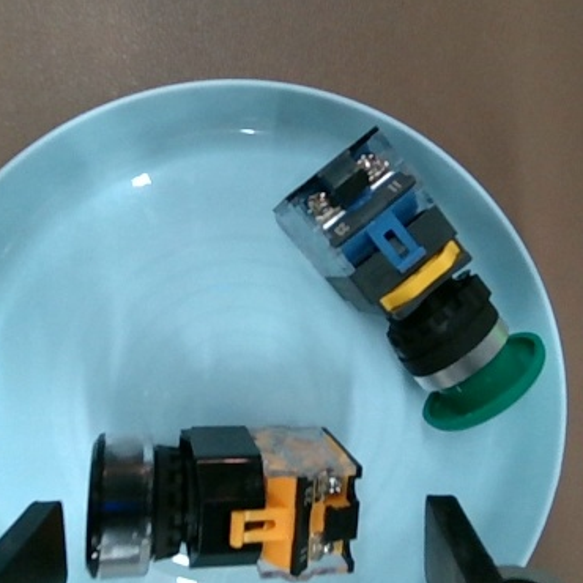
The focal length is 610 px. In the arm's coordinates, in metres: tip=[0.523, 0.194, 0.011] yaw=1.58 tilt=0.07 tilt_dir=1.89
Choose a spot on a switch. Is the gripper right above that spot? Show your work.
Switch: pixel (226, 503)
Spot straight below the gripper: (248, 511)
Offset right in the image ≈ -0.005 m
Offset up in the image ≈ 0.009 m
Image right, in the arm's axes = (cos(yaw), sin(yaw)) = (cos(1.58), sin(1.58)) = (-0.009, 1.000)
Image up, in the arm's axes = (-sin(yaw), cos(yaw)) = (-1.000, -0.009)
Move = offset right * image right + offset up * image up = -0.005 * (-0.009, 1.000) + 0.009 * (-1.000, -0.009) = (-0.009, -0.005) m
Target = tip + move = (0.523, 0.194) + (-0.009, -0.005) = (0.514, 0.189) m
Distance to move = sqrt((-0.009)^2 + (-0.005)^2) = 0.010 m
Lined up (within 0.02 m)? 0.010 < 0.02, so yes
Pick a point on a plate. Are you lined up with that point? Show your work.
Plate: pixel (44, 308)
Spot straight below the gripper: (248, 511)
Offset right in the image ≈ -0.058 m
Offset up in the image ≈ 0.055 m
Image right, in the arm's axes = (cos(yaw), sin(yaw)) = (cos(1.58), sin(1.58)) = (-0.009, 1.000)
Image up, in the arm's axes = (-sin(yaw), cos(yaw)) = (-1.000, -0.009)
Move = offset right * image right + offset up * image up = -0.058 * (-0.009, 1.000) + 0.055 * (-1.000, -0.009) = (-0.054, -0.058) m
Target = tip + move = (0.523, 0.194) + (-0.054, -0.058) = (0.469, 0.136) m
Distance to move = sqrt((-0.054)^2 + (-0.058)^2) = 0.079 m
Lined up (within 0.02 m)? 0.079 >= 0.02, so no
